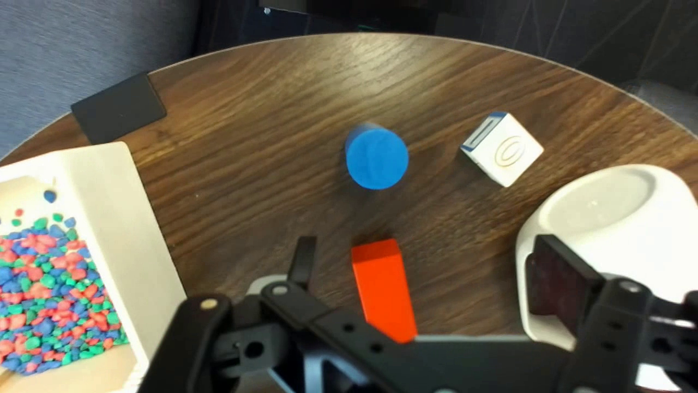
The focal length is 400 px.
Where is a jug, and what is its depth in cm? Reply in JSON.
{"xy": [644, 230], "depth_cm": 19.0}
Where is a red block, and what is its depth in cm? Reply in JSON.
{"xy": [384, 289], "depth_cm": 24.0}
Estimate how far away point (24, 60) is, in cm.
82.3
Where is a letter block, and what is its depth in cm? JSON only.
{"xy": [507, 150], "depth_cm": 22.4}
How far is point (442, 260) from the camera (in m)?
0.269
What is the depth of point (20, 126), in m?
0.854
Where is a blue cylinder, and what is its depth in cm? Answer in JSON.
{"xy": [377, 158], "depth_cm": 19.2}
